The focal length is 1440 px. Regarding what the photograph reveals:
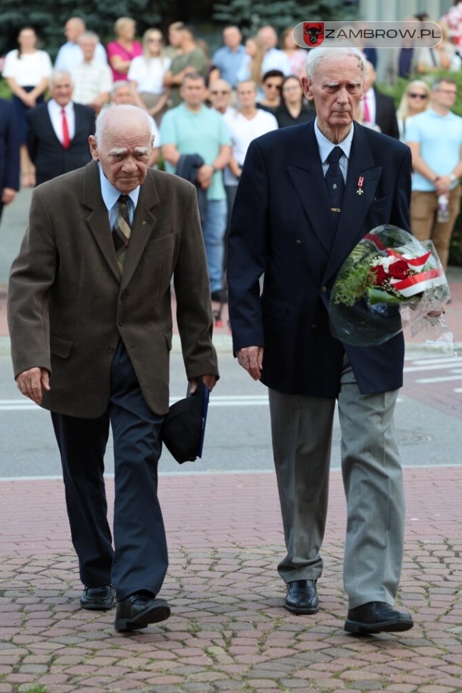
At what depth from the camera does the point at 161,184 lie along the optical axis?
5438 millimetres

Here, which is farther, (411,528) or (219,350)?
(219,350)

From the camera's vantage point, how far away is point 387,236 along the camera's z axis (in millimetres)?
5090

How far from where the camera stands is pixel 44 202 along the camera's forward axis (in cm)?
533

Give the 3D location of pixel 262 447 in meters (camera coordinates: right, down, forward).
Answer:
(0.20, 0.64, 9.11)

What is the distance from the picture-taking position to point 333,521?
6.95 metres

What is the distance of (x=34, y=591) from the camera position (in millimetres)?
5745

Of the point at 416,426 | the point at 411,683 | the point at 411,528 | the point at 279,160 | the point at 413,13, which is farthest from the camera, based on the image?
the point at 413,13

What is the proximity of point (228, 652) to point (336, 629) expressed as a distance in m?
0.48

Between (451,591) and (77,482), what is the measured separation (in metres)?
1.53

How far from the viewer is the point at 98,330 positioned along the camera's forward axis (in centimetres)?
532

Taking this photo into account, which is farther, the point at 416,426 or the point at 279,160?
the point at 416,426

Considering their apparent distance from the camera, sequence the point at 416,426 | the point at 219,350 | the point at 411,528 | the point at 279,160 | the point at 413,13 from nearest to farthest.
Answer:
the point at 279,160
the point at 411,528
the point at 416,426
the point at 219,350
the point at 413,13

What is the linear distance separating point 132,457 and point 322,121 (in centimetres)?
144

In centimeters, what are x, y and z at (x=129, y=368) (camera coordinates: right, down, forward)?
(-38, 8, 532)

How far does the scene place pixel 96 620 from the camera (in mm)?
5328

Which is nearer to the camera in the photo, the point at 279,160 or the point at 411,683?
the point at 411,683

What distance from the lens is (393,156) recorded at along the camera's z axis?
211 inches

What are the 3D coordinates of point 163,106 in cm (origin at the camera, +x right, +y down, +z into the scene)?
(-87, -311, 1866)

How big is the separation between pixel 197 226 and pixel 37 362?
0.86m

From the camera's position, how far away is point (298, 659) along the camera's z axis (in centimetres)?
482

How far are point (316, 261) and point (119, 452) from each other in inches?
39.9

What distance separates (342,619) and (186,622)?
0.57 metres
